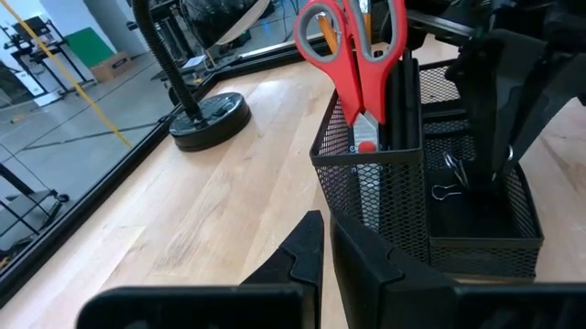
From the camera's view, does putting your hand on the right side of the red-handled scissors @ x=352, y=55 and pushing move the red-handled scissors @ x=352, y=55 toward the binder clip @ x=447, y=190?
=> No.
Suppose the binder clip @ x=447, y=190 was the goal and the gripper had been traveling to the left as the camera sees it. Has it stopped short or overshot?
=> Overshot.
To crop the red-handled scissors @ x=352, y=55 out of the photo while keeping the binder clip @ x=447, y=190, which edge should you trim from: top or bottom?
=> Top.
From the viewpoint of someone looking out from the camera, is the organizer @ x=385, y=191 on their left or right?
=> Right.
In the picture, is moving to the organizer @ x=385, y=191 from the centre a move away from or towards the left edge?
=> Away from.
